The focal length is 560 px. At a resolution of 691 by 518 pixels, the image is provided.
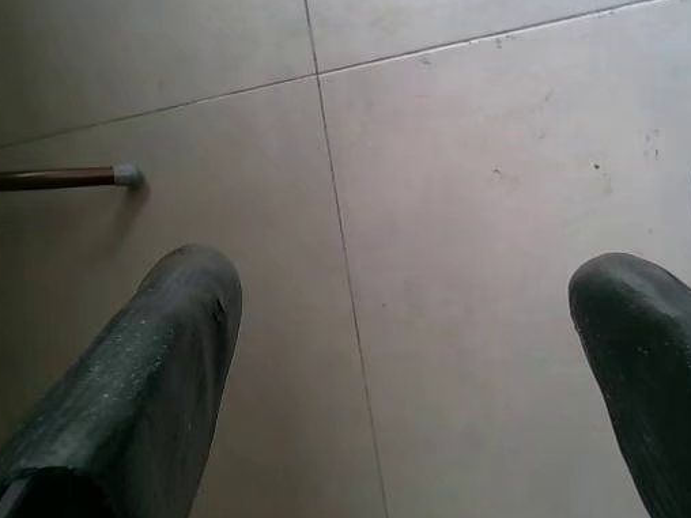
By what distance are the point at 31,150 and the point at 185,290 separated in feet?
2.652

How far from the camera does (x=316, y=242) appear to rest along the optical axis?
62.1 cm

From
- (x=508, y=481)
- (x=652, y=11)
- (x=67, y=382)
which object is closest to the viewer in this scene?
(x=67, y=382)

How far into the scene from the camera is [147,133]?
676 millimetres

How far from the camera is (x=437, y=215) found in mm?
572

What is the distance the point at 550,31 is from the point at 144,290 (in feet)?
1.732

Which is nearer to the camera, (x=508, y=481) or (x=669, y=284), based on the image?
(x=669, y=284)

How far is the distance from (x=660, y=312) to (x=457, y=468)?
1.931 feet

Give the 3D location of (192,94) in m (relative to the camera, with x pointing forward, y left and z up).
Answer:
(0.644, 0.178, 0.192)

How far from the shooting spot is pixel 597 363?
0.090m

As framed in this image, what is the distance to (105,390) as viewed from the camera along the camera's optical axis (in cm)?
6.1

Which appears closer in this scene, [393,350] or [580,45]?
[580,45]

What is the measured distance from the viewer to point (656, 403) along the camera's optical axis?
7.1cm

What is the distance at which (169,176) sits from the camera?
0.672 m

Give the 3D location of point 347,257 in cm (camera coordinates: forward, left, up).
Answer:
(61.2, -0.3, 0.1)

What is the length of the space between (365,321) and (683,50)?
41.0 cm

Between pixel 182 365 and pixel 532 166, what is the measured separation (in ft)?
1.697

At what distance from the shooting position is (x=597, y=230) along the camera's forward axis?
52.3 centimetres

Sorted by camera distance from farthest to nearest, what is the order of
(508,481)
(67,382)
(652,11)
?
(508,481) > (652,11) > (67,382)

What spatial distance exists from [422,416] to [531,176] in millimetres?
290

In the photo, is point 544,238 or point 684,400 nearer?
point 684,400

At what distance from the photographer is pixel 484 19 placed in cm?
52.7

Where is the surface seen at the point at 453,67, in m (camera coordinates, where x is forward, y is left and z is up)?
(0.543, -0.109, 0.193)
